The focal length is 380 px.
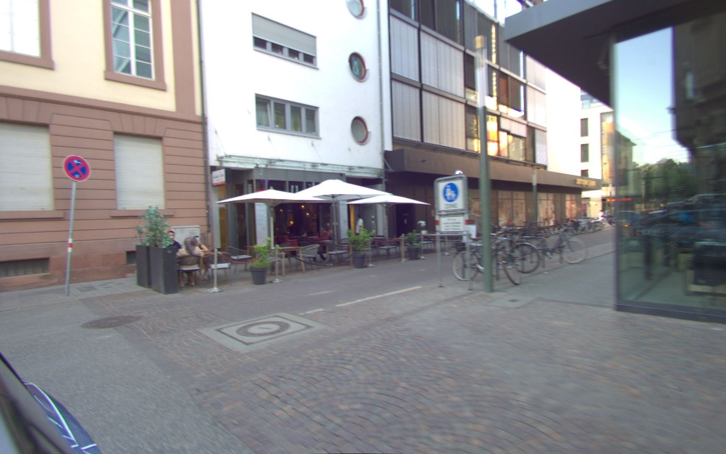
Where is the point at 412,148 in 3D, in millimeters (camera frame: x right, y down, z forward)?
(2939, -3998, 20216)

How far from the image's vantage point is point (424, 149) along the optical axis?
21.0 metres

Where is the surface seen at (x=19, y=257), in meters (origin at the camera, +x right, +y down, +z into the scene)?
(-8.28, 0.76, 9.24)

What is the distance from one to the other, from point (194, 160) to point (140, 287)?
4625 millimetres

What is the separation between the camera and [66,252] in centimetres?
988

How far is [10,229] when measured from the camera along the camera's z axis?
9.19 m

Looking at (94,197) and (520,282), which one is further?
(94,197)

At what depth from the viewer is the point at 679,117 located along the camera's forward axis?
4658 millimetres

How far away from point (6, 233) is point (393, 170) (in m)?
13.7

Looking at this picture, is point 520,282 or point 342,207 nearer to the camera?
point 520,282

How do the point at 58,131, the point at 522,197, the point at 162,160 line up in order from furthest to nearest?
the point at 522,197
the point at 162,160
the point at 58,131

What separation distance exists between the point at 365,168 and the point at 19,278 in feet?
41.4

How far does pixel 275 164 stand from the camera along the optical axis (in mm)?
14298

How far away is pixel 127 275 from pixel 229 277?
292cm

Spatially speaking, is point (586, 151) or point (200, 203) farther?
point (586, 151)

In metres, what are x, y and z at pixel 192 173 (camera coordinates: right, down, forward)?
(-5.33, -1.65, 12.17)

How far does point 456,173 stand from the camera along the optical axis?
60.4ft

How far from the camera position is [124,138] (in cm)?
1103

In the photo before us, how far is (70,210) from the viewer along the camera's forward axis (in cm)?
1000

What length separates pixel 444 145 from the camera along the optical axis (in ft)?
70.6

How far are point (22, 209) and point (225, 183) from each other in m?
4.94

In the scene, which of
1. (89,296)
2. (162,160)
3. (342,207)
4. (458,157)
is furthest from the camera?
(458,157)

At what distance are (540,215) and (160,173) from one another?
95.3 ft
